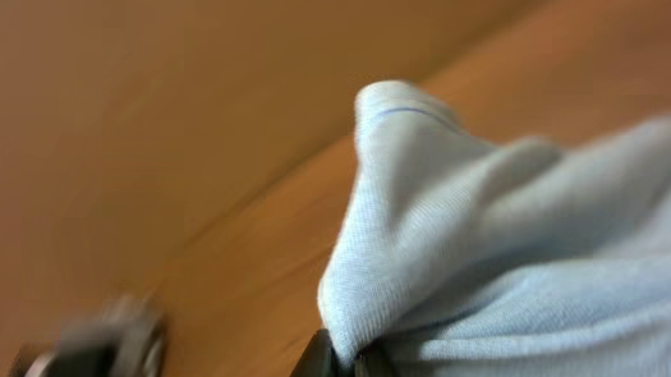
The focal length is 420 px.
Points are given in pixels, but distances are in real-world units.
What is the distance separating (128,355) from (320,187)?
0.438 m

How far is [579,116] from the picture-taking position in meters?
0.400

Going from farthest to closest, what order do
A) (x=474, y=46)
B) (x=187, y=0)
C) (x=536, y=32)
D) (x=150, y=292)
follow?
(x=150, y=292) > (x=474, y=46) > (x=536, y=32) > (x=187, y=0)

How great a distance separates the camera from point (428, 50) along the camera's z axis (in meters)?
0.525

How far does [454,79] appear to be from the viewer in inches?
20.34

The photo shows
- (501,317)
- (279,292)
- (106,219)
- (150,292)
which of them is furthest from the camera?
(150,292)

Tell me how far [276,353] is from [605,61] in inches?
20.01

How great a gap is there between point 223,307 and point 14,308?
0.560 metres

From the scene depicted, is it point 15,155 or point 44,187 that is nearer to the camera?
point 15,155

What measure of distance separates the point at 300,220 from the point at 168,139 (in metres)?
0.213

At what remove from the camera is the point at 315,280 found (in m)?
0.549

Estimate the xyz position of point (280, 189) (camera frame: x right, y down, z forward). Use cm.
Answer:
(-8.7, 0.2, 66.3)

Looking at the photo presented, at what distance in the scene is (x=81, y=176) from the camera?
1.936 ft

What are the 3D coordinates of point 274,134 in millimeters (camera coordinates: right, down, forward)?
(-88, -77, 600)

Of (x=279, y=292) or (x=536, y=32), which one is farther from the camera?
(x=279, y=292)

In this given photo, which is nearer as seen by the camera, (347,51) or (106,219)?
(347,51)

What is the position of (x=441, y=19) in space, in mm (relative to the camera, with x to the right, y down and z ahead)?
(126, -200, 492)

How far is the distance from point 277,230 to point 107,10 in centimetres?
35.2

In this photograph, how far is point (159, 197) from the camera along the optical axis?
662 mm

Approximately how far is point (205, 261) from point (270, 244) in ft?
0.555

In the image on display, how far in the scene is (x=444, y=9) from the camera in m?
0.482

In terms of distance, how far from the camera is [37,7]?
1.306 feet

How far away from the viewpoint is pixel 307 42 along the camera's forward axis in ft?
1.601
